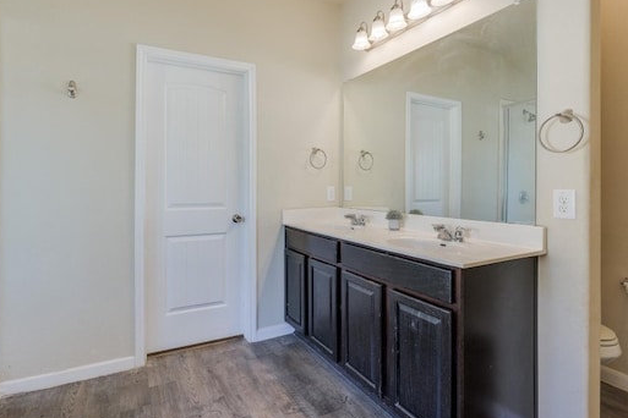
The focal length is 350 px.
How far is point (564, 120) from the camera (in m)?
1.479
